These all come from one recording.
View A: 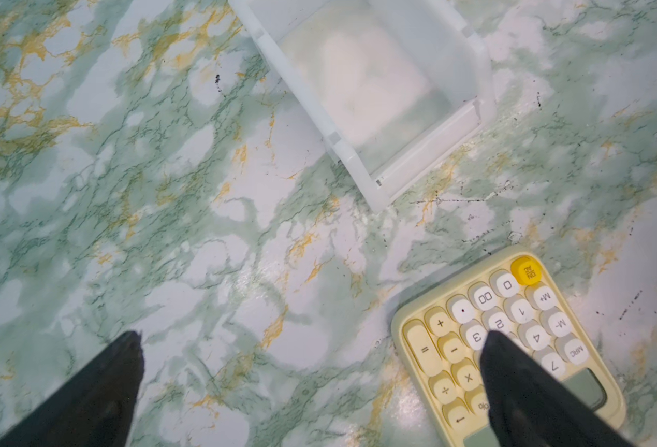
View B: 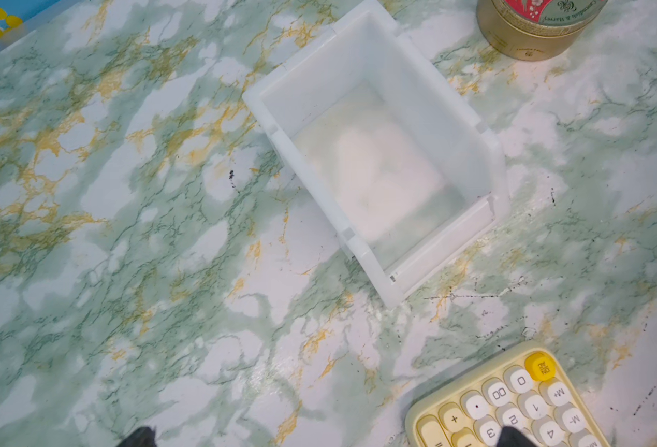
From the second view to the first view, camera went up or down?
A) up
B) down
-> B
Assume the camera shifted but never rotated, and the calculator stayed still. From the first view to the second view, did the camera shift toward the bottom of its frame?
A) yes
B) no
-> B
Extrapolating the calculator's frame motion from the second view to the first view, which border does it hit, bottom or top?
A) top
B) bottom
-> A
